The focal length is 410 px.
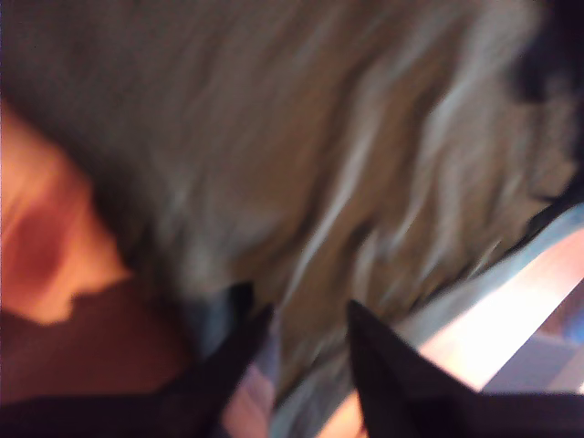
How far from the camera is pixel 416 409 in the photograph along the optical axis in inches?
2.78

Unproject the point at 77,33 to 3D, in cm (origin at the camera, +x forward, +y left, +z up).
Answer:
(12.6, 6.8, 5.9)

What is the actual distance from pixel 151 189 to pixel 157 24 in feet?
0.177

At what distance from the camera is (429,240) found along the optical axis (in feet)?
0.700

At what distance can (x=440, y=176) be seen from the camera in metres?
0.209

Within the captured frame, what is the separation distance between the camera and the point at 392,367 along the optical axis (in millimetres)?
88

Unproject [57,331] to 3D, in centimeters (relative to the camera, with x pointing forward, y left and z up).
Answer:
(13.7, 8.1, -3.5)

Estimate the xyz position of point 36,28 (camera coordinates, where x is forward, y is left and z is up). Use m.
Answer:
(0.121, 0.078, 0.058)

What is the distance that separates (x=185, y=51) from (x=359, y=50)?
0.238 ft

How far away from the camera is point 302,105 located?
0.543ft

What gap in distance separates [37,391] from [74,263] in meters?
0.044

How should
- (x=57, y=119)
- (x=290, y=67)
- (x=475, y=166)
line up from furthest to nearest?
(x=475, y=166)
(x=290, y=67)
(x=57, y=119)

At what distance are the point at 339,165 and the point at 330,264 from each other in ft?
0.145

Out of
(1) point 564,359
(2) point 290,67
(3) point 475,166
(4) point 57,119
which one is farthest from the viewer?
(1) point 564,359

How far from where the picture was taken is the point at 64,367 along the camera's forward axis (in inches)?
5.50

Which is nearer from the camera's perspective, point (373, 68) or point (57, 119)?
point (57, 119)

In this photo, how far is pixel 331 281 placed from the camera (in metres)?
0.187

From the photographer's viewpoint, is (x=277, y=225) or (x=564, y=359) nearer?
(x=277, y=225)

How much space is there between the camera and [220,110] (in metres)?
0.150

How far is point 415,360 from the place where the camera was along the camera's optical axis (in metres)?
0.091

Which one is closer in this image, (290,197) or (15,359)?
(15,359)

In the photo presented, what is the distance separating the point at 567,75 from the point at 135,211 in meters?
0.252

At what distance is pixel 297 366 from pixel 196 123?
0.370ft
